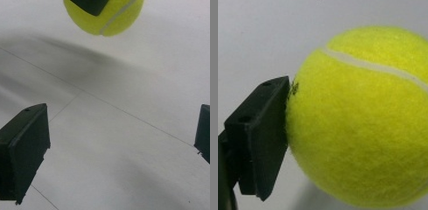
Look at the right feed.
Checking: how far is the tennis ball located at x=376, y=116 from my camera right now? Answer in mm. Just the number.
57
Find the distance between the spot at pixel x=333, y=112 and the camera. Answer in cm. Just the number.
6.1
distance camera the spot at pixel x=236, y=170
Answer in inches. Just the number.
3.1
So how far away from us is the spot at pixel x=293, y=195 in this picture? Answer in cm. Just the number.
15.0
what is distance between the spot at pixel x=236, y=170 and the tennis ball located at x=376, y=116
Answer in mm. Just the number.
47
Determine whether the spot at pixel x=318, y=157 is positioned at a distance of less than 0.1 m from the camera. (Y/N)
Y
